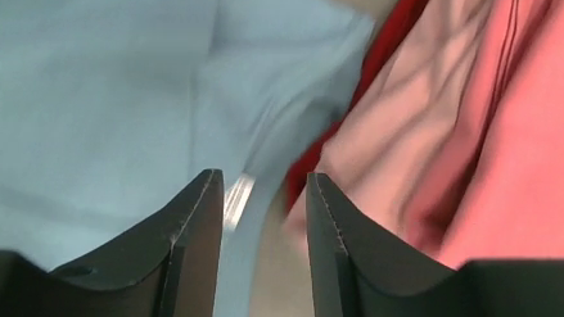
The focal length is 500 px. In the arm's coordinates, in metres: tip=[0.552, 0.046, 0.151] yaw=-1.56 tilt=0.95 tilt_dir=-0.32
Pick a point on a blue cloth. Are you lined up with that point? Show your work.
Blue cloth: at (77, 45)
Where the gripper would land if it went straight down: (166, 155)
Gap right in the image: about -0.045 m
Gap up in the image: about 0.055 m
Image right, in the arm's axes = (cos(yaw), sin(yaw)) = (cos(-1.56), sin(-1.56)) = (0.011, -1.000)
Image up, in the arm's axes = (-sin(yaw), cos(yaw)) = (1.000, 0.011)
Move = gap right * image right + gap up * image up = -0.045 * (0.011, -1.000) + 0.055 * (1.000, 0.011) = (0.055, 0.046) m
New position = tip + move = (0.552, 0.046) + (0.055, 0.046) = (0.607, 0.092) m
Distance to move = sqrt(0.055^2 + 0.046^2) = 0.072 m
Lined up (within 0.02 m)? 0.072 >= 0.02, so no
